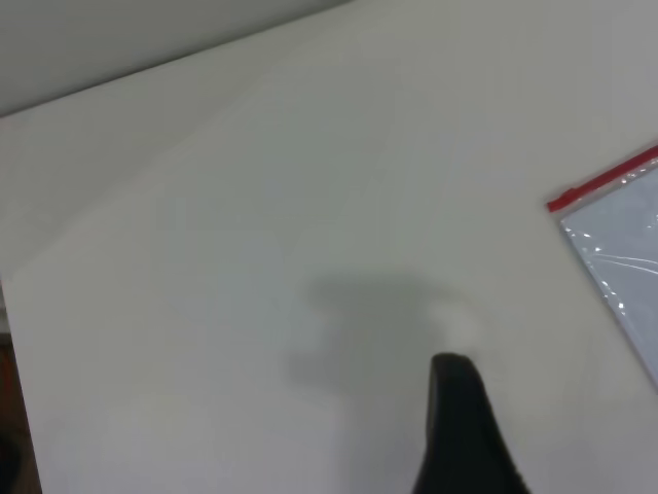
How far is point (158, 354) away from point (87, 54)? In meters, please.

approx. 0.291 m

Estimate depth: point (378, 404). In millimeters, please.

approx. 577 mm

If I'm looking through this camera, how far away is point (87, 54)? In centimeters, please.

approx. 59.6 cm

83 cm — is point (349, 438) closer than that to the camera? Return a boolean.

true

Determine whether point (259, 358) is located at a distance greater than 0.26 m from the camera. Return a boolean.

true

